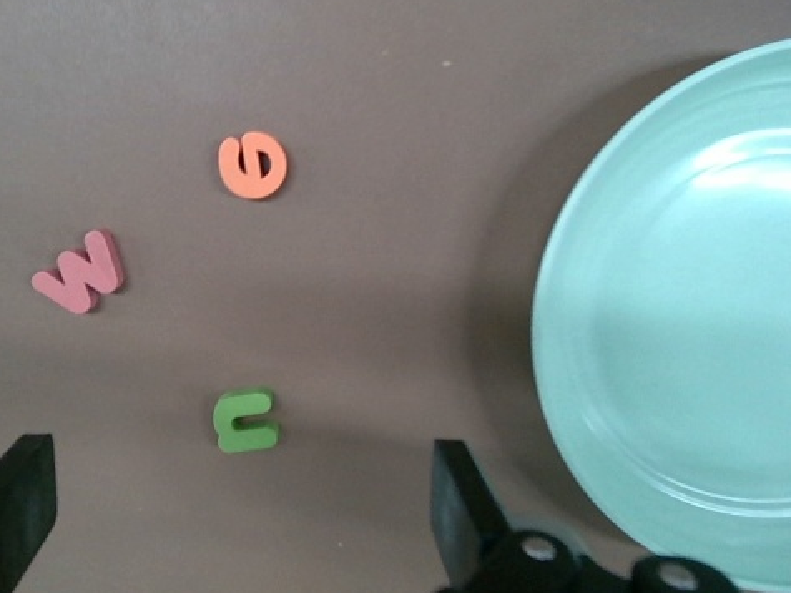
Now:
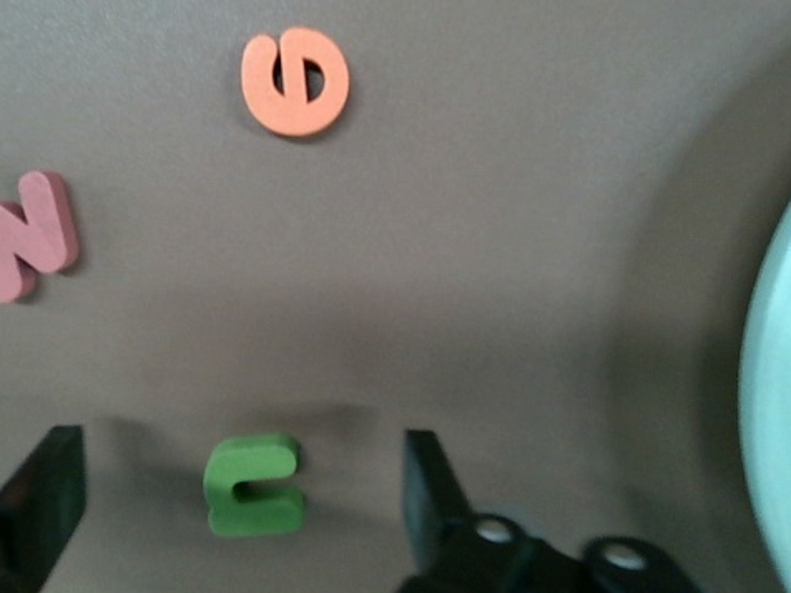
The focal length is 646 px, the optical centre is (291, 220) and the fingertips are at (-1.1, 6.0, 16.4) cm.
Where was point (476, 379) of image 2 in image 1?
[383, 340]
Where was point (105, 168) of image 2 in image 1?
[136, 224]
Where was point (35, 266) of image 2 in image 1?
[98, 290]
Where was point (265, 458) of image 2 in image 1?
[251, 401]
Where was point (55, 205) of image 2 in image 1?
[108, 250]
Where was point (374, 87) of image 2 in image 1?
[303, 163]
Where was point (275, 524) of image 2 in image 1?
[260, 442]
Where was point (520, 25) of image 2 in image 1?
[394, 118]
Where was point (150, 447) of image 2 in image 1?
[178, 399]
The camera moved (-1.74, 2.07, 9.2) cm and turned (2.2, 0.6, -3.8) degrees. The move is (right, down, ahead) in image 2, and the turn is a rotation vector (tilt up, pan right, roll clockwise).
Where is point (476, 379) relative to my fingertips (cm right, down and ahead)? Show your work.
Match in image 1: (383, 340)
Lens distortion: small
Without the rotation = (383, 340) rotated by (-2.2, -0.6, 3.8) degrees = (368, 371)
Parallax in x = 368 - 476 = -108 px
Pixels from centre = 368 - 291 = 77 px
Depth = (focal length * move right - pixels from centre * move ahead) / parallax = (646 * (-1.74) - 77 * 9.2) / (-108) = (-1124.04 - 708.4) / (-108) = -1832.44 / (-108) = 17.0 cm
Right of the camera = (x - centre x) * depth / focal length = (476 - 291) * 17.0 / 646 = 4.9 cm
Down from the camera = (y - centre y) * depth / focal length = (379 - 220) * 17.0 / 646 = 4.2 cm
From the fingertips = (right, down, depth) - fingertips = (4.9, 4.2, 17.0) - (-1.1, 6.0, 16.4) = (6.0, -1.8, 0.6) cm
Between the fingers? no
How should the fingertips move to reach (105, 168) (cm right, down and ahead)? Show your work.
Match in image 1: (136, 224)
Lens distortion: small
Without the rotation = (136, 224) rotated by (-2.2, -0.6, 3.8) degrees = (128, 238)
Parallax in y = 238 - 168 = 70 px
Pixels from centre = 238 - 220 = 18 px
Depth = (focal length * move down - pixels from centre * move ahead) / parallax = (646 * 2.07 - 18 * 9.2) / 70 = (1337.22 - 165.6) / 70 = 1171.62 / 70 = 16.7 cm
Right of the camera = (x - centre x) * depth / focal length = (105 - 291) * 16.7 / 646 = -4.8 cm
Down from the camera = (y - centre y) * depth / focal length = (168 - 220) * 16.7 / 646 = -1.3 cm
From the fingertips = (right, down, depth) - fingertips = (-4.8, -1.3, 16.7) - (-1.1, 6.0, 16.4) = (-3.7, -7.3, 0.3) cm
Between the fingers? no
